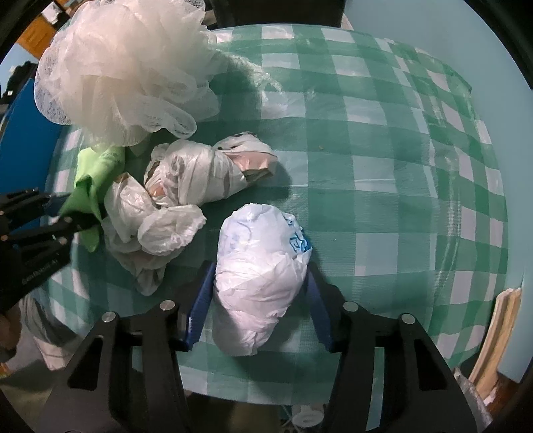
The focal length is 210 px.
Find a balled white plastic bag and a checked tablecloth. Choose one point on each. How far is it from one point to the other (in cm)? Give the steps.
Balled white plastic bag: pixel (263, 266), depth ~ 9.6 cm
Checked tablecloth: pixel (383, 140), depth ~ 13.4 cm
Offset across the image ~ 12.9 cm
Depth offset = 13.4 - 9.6 = 3.8 cm
Straight-line distance = sqrt(offset across the image**2 + depth offset**2) = sqrt(12.9**2 + 3.8**2) = 13.4 cm
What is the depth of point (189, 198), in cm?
11.2
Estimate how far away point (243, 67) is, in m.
0.159
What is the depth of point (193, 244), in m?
0.142
